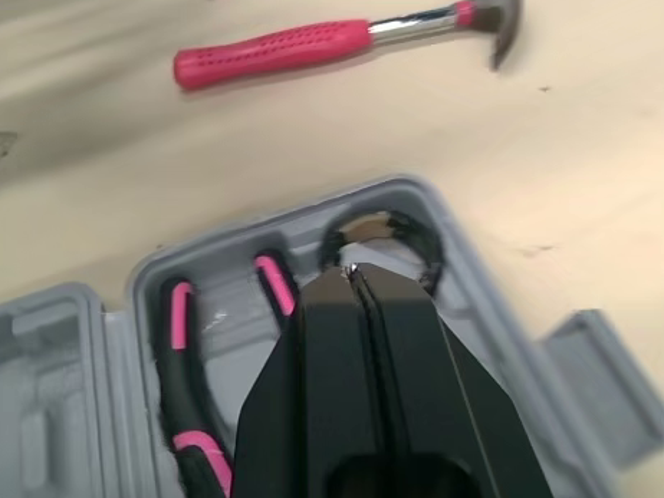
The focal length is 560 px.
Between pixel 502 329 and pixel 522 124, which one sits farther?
pixel 522 124

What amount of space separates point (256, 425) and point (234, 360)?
13.6cm

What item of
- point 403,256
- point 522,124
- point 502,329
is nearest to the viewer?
point 502,329

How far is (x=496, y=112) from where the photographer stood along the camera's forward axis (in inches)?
10.60

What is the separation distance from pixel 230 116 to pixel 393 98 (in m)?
0.08

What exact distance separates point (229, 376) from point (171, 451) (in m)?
0.03

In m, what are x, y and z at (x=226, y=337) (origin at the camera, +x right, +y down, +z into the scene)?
(-0.038, 0.032, 0.203)

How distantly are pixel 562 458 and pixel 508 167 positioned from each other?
128 mm

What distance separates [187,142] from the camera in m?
0.28

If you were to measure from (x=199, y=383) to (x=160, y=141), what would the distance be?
0.14 meters

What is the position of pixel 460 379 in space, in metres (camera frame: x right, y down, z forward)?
(0.015, 0.015, 0.068)

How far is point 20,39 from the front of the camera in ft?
1.17

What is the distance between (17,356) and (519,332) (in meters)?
0.18

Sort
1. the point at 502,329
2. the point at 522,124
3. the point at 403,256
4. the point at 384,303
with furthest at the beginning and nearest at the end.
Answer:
the point at 522,124 > the point at 403,256 > the point at 502,329 > the point at 384,303

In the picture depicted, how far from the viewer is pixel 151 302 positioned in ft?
0.68

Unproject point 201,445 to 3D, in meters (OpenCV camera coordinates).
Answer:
(-0.040, 0.061, 0.173)

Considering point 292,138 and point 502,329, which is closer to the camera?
point 502,329

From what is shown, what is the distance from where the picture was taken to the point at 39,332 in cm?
20.6

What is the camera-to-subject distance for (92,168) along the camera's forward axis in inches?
10.81

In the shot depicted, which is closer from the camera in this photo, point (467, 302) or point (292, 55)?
point (467, 302)

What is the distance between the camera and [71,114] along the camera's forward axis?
30.2 centimetres

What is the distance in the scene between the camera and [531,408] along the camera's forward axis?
0.17 metres

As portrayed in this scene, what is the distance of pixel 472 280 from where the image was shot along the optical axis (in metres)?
0.20
